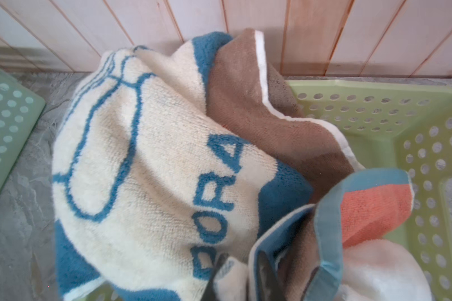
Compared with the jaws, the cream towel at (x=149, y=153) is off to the left.
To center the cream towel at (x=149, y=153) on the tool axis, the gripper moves 5.6 cm left and 3.6 cm up.
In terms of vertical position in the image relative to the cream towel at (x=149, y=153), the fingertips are further down.
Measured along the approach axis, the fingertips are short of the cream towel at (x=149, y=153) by 4.4 cm.
